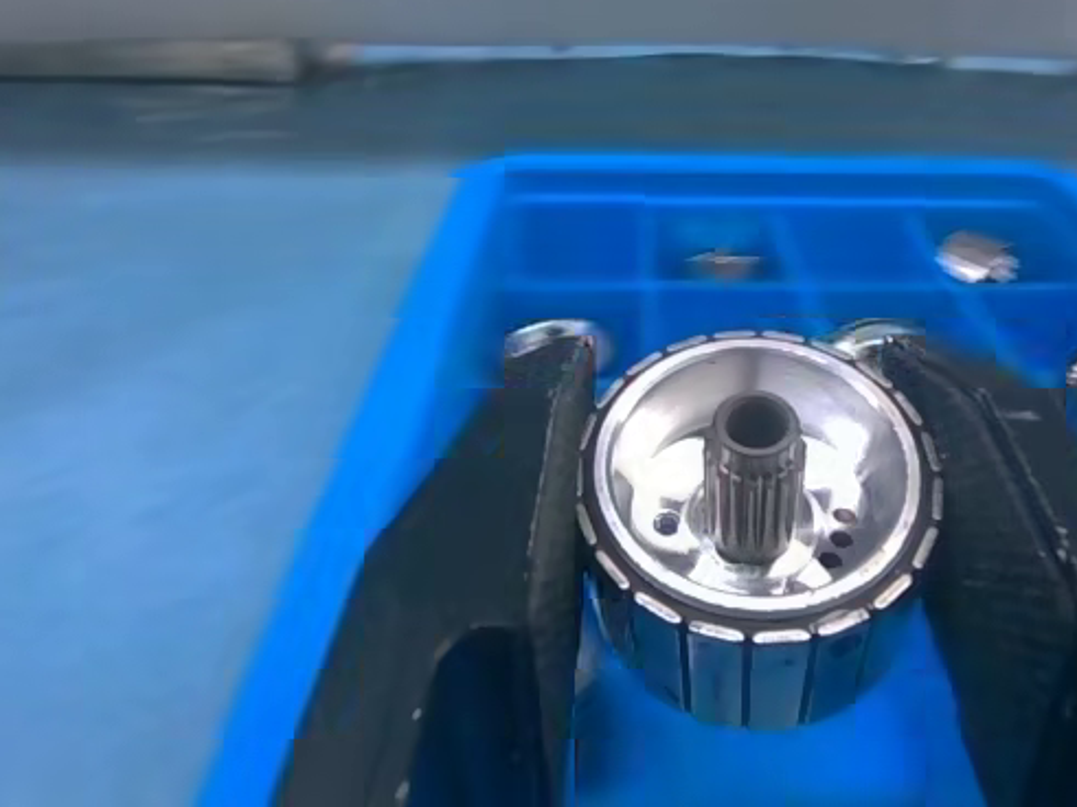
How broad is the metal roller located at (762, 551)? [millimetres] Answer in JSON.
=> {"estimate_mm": 32}
